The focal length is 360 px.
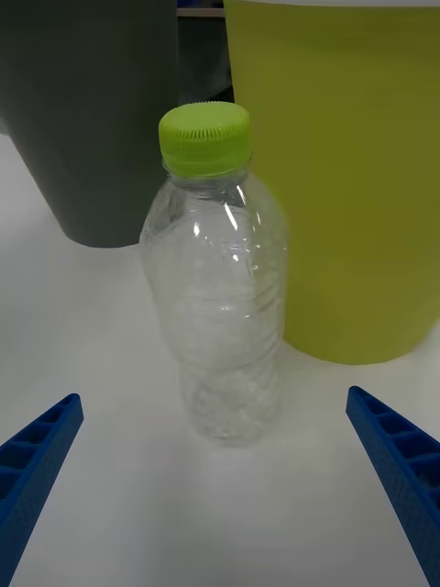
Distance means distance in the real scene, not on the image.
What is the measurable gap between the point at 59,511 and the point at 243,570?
0.387ft

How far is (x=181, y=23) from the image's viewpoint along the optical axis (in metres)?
2.400

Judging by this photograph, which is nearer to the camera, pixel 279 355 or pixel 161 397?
pixel 161 397

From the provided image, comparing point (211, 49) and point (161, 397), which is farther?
point (211, 49)

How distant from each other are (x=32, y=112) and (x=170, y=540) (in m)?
0.333

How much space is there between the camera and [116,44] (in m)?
0.269

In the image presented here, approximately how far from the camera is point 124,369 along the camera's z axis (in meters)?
0.296

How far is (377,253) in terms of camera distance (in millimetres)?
193

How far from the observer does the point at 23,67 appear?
0.268m

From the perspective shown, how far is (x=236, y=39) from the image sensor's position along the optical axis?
171 millimetres

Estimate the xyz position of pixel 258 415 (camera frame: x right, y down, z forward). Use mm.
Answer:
(31, 86, 261)

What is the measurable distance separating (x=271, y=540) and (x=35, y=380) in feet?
0.699

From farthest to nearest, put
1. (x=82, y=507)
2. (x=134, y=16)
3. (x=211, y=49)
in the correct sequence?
(x=211, y=49) > (x=134, y=16) > (x=82, y=507)

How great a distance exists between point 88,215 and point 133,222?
4.7cm

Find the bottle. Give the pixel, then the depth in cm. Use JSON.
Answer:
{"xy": [220, 294], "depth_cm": 14.1}

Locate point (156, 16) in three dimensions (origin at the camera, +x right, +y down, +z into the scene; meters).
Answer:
(-0.047, -0.218, 0.277)

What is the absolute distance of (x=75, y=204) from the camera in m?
0.370

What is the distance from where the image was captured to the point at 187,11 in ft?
5.532
